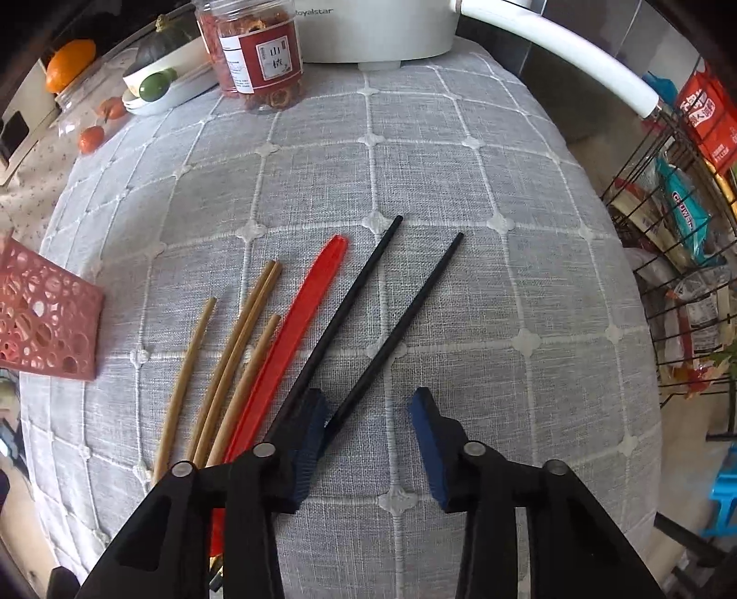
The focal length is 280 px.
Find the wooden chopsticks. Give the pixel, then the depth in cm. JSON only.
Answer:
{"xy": [231, 360], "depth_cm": 12.3}

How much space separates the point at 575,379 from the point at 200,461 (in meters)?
0.20

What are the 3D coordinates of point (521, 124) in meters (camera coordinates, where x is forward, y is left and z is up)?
(0.171, -0.128, 0.169)

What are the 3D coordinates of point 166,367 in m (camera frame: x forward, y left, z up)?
(0.125, 0.111, -0.024)

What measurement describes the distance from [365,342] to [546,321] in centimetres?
9.7

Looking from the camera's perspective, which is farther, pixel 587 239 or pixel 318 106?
pixel 318 106

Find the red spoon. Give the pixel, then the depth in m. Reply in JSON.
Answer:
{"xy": [295, 337], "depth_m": 0.128}

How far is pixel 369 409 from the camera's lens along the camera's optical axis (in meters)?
0.12

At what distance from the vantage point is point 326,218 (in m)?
0.15

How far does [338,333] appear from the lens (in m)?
0.13

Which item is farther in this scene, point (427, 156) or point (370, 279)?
point (427, 156)

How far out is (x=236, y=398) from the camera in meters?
0.12

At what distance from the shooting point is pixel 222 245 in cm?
14.2

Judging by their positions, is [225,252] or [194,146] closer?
[225,252]

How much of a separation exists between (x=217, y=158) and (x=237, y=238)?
0.08 meters

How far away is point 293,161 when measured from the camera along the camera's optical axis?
0.516 feet

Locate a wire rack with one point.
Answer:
(682, 258)

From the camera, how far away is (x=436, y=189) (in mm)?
152

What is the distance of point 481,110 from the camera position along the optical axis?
0.17 metres

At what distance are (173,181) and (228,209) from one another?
72mm
